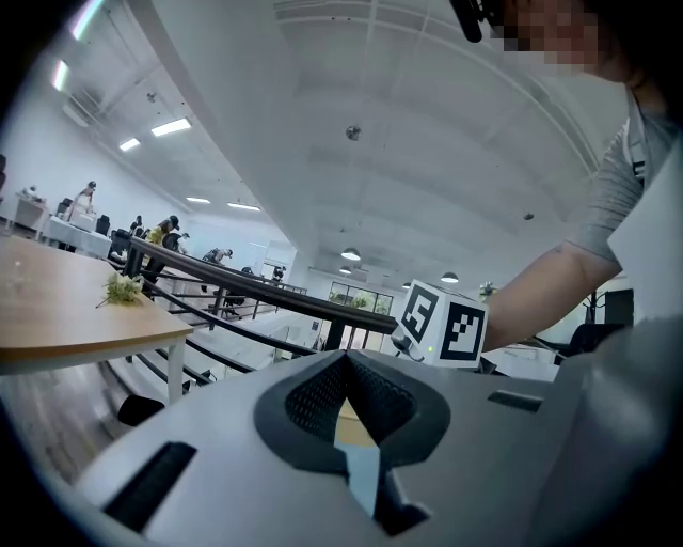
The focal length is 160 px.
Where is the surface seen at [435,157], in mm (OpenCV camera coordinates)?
(1573, -1921, 2162)

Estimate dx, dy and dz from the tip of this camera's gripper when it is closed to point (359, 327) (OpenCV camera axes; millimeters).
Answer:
(62, 182, 546)

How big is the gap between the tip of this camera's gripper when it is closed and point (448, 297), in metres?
0.090

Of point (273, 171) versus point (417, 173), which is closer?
point (273, 171)

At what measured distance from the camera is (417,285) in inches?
6.67

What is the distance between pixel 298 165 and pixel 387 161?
1.608m

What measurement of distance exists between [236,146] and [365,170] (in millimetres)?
2292

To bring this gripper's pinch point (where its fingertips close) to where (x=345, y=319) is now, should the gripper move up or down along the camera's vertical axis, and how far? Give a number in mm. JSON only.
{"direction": "down", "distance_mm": 147}

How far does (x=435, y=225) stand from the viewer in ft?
12.126

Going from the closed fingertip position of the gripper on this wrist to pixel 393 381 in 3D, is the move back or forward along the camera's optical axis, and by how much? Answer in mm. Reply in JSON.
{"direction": "back", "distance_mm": 45}

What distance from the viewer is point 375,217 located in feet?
13.315

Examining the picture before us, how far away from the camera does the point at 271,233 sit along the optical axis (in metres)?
4.523

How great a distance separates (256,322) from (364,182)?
3642 mm

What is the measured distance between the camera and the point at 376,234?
4736 mm

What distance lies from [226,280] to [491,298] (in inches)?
39.08

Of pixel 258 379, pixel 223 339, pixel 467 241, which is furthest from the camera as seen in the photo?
pixel 467 241

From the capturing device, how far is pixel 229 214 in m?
4.143

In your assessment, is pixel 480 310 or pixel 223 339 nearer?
pixel 480 310

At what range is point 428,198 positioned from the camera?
9.936 ft

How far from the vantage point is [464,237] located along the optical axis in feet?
12.034

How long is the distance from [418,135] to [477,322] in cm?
298.0

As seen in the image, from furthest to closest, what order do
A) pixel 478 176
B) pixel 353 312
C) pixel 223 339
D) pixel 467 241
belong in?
pixel 467 241 → pixel 478 176 → pixel 223 339 → pixel 353 312

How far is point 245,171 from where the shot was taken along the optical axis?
1705 millimetres

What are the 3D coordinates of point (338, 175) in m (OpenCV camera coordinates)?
(-0.076, -2.002, 3.082)

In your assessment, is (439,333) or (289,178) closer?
(439,333)

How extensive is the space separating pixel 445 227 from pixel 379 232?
1822mm

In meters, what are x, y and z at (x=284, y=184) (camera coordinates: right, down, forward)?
(-1.018, -1.532, 2.544)
